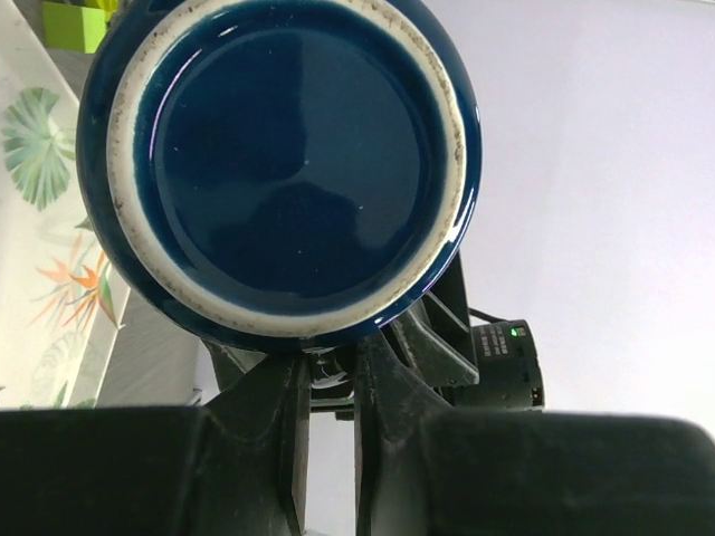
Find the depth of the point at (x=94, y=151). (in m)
Approximately 0.084 metres

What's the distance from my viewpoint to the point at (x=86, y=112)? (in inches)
Approximately 3.3 inches

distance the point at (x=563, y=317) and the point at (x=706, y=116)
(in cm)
Approximately 36.8 centimetres

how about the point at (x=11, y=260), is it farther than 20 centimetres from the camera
Yes

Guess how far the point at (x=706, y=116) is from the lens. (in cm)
Approximately 74.3 centimetres

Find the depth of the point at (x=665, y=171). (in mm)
Approximately 745 millimetres

